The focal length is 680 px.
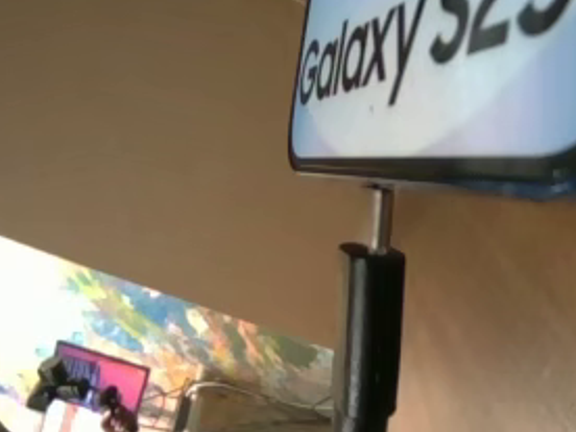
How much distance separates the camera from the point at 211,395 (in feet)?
6.92

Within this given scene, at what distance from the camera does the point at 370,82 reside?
0.07 metres

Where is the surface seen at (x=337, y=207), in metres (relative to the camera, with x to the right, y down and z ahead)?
(0.063, -0.010, 0.838)

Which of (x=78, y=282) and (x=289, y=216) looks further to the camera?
(x=78, y=282)

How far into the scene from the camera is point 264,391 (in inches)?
87.04

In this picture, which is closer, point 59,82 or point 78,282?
point 59,82

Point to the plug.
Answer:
(368, 339)

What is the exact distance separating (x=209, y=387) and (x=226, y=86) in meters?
1.52

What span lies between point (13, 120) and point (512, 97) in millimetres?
825

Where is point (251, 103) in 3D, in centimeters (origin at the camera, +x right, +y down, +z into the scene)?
(-4.0, -13.1, 80.6)

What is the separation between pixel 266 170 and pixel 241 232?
82 millimetres

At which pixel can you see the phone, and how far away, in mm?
[537,13], 42 mm

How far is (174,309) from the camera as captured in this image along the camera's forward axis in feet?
7.08

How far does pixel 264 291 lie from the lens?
849 millimetres

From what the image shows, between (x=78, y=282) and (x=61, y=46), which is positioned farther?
(x=78, y=282)

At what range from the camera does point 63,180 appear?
813 millimetres

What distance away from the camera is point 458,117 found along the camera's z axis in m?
0.05

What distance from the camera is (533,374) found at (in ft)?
1.33

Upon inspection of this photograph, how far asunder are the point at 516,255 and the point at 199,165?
44.1cm
